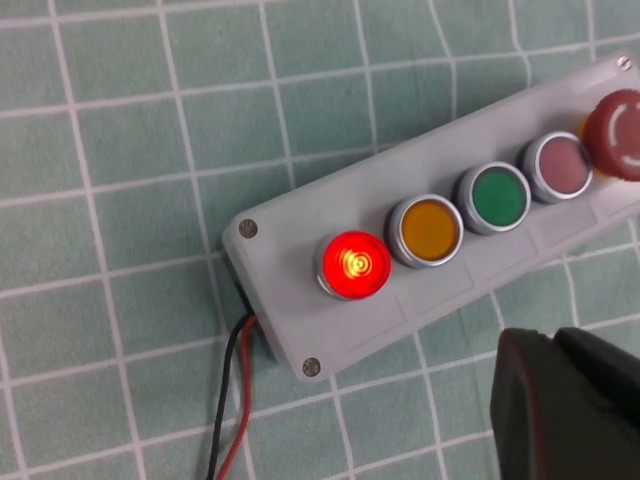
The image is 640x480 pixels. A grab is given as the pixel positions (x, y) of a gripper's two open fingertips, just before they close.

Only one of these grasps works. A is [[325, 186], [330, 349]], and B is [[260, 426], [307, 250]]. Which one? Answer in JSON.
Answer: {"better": "A", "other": "finger_hits_object"}

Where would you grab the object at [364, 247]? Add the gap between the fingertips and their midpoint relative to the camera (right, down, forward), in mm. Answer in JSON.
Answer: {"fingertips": [[338, 205], [356, 327]], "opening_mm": 47, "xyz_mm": [13, 7, 229]}

